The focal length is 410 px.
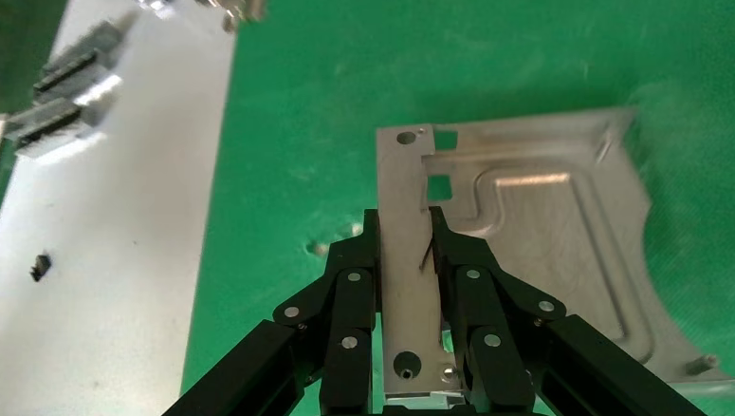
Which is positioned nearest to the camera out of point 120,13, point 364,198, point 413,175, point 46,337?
point 413,175

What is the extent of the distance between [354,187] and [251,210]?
6.9 centimetres

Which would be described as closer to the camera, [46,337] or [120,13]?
[46,337]

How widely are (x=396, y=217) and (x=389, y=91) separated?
4.69 inches

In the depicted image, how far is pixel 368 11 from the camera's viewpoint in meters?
0.28

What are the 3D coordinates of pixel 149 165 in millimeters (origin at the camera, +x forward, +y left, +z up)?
(488, 256, 49)

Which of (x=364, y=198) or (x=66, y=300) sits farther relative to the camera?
(x=66, y=300)

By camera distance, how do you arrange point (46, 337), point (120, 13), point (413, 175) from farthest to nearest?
point (120, 13) → point (46, 337) → point (413, 175)

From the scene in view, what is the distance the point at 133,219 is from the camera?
0.47 m

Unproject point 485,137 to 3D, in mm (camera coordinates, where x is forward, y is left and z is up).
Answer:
(198, -57, 34)

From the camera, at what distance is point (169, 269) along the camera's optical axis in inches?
16.77

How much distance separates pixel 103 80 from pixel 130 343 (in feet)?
1.24

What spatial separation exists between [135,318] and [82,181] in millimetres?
217

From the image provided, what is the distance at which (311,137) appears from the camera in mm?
260

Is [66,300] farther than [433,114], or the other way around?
[66,300]

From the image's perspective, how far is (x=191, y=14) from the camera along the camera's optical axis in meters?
0.55

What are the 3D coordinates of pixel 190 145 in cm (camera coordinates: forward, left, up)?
(47.3, 20.2, 7.1)

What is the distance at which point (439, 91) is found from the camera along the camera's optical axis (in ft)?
0.79

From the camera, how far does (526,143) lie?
0.20 meters

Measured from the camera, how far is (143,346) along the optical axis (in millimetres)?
407

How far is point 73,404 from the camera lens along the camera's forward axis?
41.6 centimetres

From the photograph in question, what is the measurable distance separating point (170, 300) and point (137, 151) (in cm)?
20.2

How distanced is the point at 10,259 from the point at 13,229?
0.04 meters
